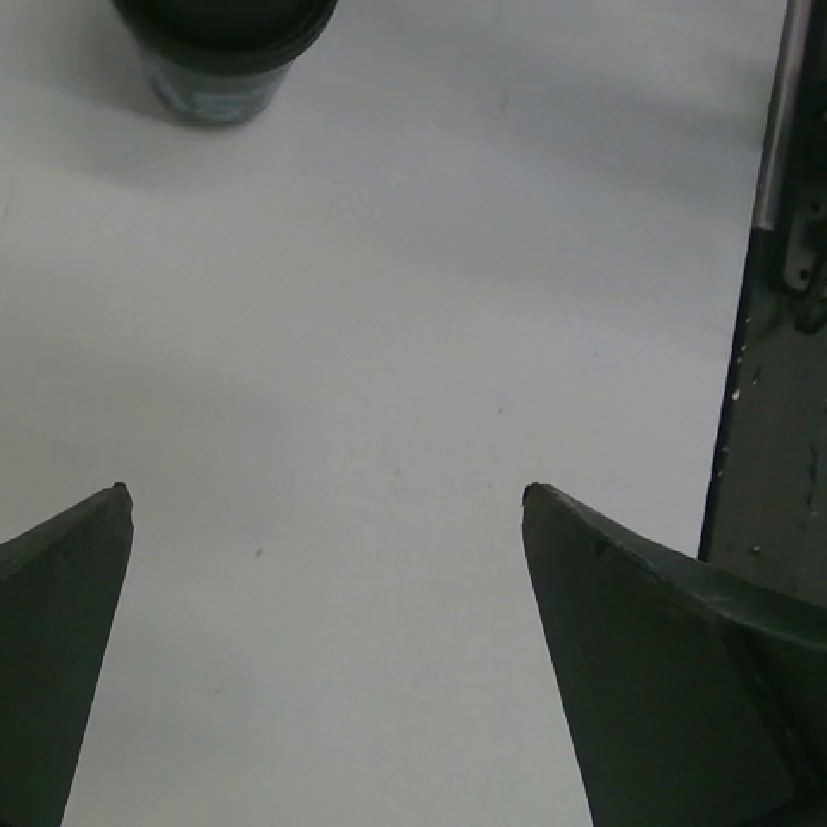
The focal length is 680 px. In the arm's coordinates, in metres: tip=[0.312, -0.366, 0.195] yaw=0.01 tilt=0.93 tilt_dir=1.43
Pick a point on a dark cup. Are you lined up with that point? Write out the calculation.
Dark cup: at (219, 55)
Spot straight below the gripper: (254, 466)
Offset right in the image ≈ -0.021 m
Offset up in the image ≈ 0.141 m
Image right, in the arm's axes = (cos(yaw), sin(yaw)) = (cos(0.01), sin(0.01)) = (1.000, 0.010)
Image up, in the arm's axes = (-sin(yaw), cos(yaw)) = (-0.010, 1.000)
Move = offset right × image right + offset up × image up = -0.021 × (1.000, 0.010) + 0.141 × (-0.010, 1.000) = (-0.022, 0.141) m
Target = tip + move = (0.312, -0.366) + (-0.022, 0.141) = (0.290, -0.225) m
Length of the move = √((-0.022)² + 0.141²) = 0.143 m
Lined up (within 0.02 m)? 0.143 ≥ 0.02, so no
